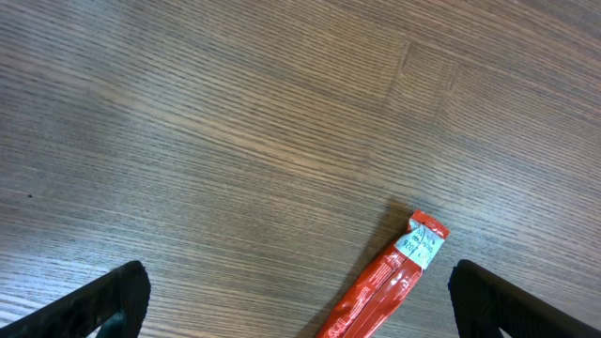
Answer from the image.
What's the remaining forward stroke to the slim red packet? No need to be exact. Reply in plain English. 0.07 meters along the approach axis.
sideways and vertical correction to aim the gripper at the slim red packet? No need to be exact. Reply in plain English. 0.05 meters to the right and 0.09 meters down, roughly.
